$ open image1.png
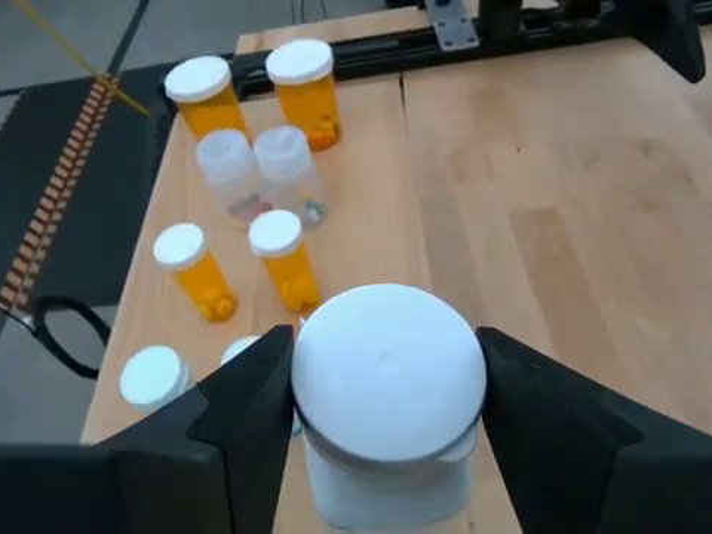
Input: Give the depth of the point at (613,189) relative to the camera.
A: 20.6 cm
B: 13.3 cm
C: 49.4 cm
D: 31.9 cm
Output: C
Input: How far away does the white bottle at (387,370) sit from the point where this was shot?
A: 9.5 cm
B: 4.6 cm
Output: A
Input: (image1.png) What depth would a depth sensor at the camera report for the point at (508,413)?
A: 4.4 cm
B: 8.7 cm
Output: B
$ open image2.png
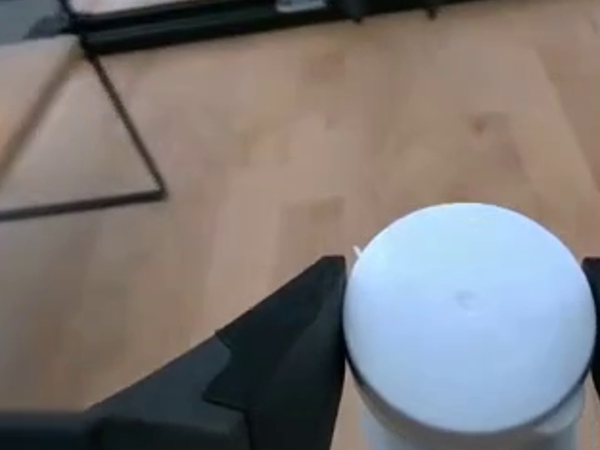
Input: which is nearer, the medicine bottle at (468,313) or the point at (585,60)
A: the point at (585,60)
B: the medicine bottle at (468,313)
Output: B
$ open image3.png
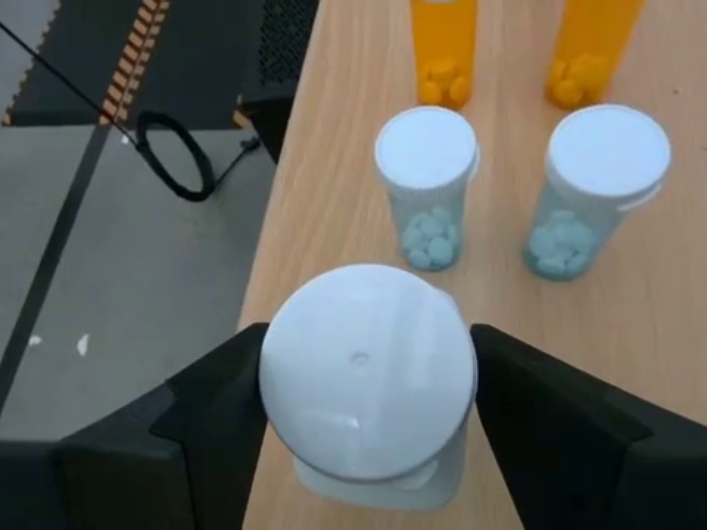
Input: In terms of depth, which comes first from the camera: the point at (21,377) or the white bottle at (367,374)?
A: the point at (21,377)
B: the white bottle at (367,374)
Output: B
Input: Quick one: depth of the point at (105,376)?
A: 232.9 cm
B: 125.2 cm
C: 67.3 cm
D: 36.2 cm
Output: B
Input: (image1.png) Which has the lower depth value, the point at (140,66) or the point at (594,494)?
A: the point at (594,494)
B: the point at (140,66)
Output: A
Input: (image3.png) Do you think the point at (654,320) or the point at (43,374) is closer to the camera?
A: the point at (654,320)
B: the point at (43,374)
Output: A
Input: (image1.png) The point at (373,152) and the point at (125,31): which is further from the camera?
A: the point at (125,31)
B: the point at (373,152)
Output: A
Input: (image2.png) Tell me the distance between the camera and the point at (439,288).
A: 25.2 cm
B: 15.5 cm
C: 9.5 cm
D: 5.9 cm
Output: C
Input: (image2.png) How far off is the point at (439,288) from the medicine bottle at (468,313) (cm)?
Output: 0.6 cm
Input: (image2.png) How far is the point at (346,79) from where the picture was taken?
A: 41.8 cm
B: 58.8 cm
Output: B
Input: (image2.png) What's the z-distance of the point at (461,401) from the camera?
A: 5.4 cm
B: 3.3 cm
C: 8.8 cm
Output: C
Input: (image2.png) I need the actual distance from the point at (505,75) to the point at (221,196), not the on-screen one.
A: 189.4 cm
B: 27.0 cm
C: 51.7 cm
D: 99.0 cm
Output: B
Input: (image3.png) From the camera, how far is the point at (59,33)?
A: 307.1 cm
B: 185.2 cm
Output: B
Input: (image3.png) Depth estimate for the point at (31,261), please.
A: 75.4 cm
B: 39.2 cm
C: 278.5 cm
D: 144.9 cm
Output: D
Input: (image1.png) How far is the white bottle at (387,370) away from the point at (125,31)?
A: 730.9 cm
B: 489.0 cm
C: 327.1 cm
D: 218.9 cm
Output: C
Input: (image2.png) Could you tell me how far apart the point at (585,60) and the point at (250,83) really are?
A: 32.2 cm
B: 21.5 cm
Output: A
